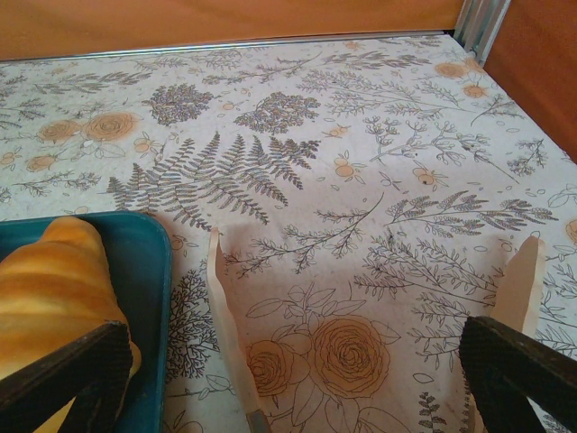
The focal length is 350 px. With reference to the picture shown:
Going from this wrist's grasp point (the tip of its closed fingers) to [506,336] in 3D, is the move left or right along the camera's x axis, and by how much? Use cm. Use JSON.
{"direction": "right", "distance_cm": 4.6}

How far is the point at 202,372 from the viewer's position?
16.5 centimetres

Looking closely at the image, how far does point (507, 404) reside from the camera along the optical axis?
80 millimetres

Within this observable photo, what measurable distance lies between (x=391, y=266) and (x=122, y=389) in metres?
0.152

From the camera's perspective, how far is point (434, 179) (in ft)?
0.809

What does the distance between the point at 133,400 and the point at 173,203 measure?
119 millimetres

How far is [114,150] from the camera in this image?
26.4 cm

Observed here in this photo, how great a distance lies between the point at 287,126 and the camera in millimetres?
283

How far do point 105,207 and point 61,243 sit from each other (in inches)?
2.56

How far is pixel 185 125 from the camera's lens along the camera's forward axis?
0.284 metres

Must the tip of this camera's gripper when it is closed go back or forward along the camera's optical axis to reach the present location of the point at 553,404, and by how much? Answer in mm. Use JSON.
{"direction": "back", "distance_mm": 32}

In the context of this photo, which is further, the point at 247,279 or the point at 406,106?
the point at 406,106

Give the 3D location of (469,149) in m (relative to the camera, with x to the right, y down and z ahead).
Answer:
(0.137, -0.054, 0.267)

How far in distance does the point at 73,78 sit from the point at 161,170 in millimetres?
170

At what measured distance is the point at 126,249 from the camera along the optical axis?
20.3 cm

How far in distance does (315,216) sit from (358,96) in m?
0.145

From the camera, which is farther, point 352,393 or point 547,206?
point 547,206

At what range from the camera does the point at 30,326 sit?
0.124 meters

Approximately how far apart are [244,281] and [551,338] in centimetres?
16.0

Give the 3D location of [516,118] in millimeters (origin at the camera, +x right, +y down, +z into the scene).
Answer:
(190, -85, 291)

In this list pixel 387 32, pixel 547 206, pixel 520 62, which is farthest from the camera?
pixel 387 32

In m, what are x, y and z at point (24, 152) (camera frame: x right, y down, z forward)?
(-0.201, -0.051, 0.263)

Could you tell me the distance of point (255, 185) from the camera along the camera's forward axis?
0.241 meters

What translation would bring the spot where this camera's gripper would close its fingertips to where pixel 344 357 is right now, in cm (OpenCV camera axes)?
(2.5, 3.4, 7.3)

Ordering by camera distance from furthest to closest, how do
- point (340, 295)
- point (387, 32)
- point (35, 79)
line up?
point (387, 32)
point (35, 79)
point (340, 295)

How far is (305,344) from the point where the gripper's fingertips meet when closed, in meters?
0.083
